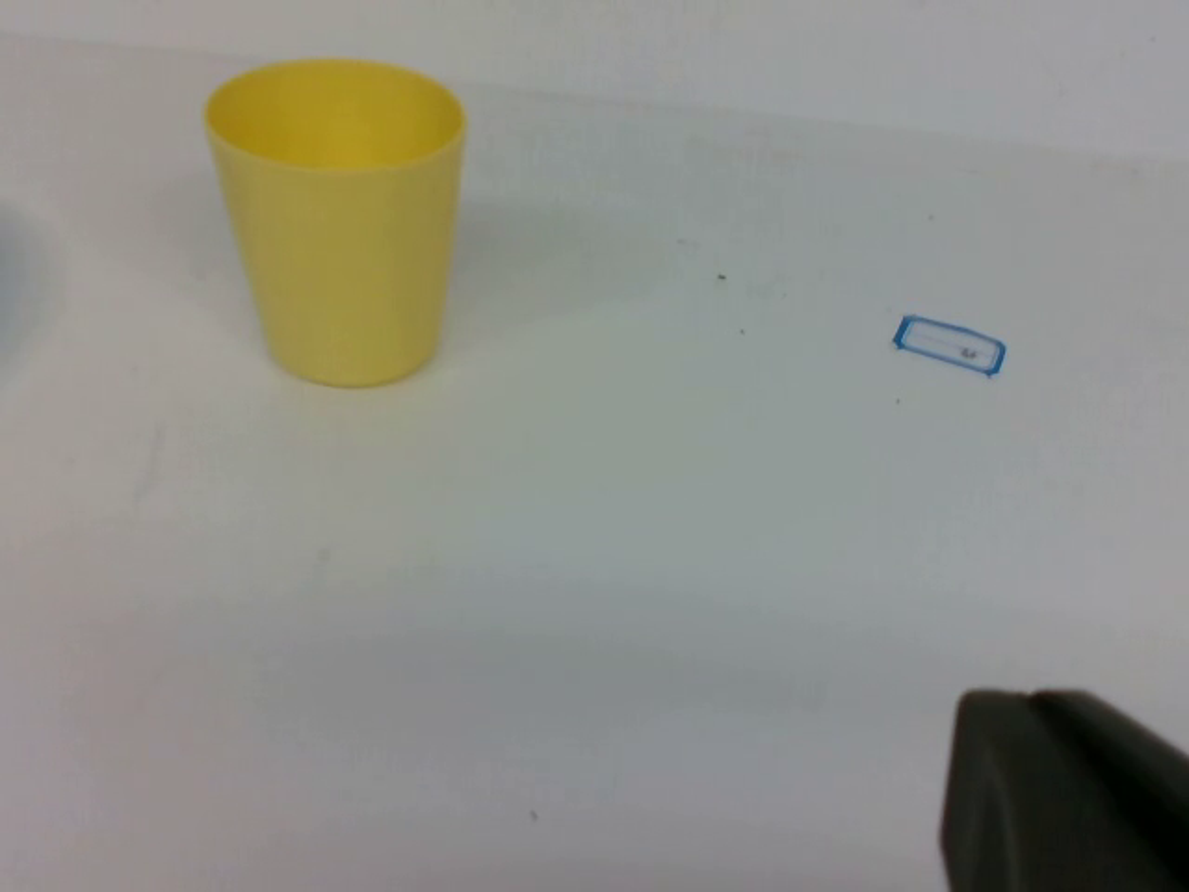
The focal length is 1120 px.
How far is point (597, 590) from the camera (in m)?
0.319
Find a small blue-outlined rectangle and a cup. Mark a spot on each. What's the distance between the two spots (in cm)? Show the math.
Small blue-outlined rectangle: pixel (955, 344), depth: about 41.9 cm
Cup: pixel (337, 149), depth: about 38.4 cm
Offset in the image plane: about 23.1 cm
Depth offset = 41.9 - 38.4 = 3.5 cm
Straight-line distance = sqrt(offset in the image plane^2 + depth offset^2) = sqrt(23.1^2 + 3.5^2) = 23.4 cm
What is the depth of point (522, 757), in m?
0.279
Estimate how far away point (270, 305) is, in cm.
36.0
